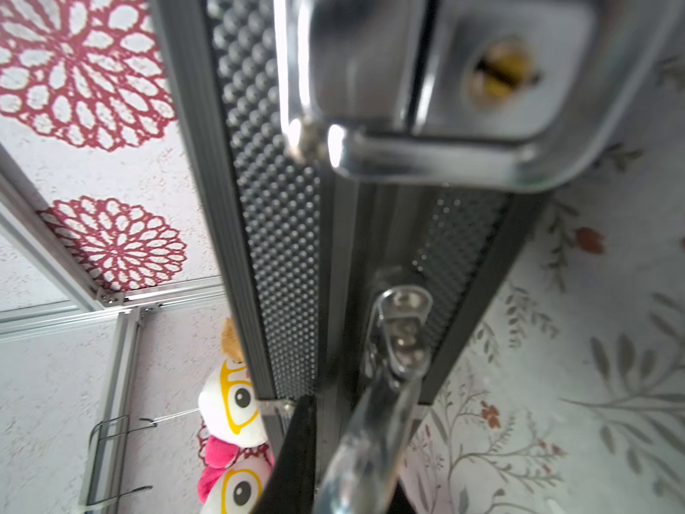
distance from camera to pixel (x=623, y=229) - 0.094 m.
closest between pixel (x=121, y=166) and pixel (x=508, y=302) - Pixel (x=508, y=302).
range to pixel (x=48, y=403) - 0.432 m.
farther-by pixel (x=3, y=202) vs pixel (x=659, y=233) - 0.239 m.
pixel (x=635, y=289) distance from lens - 0.094 m.
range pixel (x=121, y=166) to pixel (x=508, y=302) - 0.455 m.
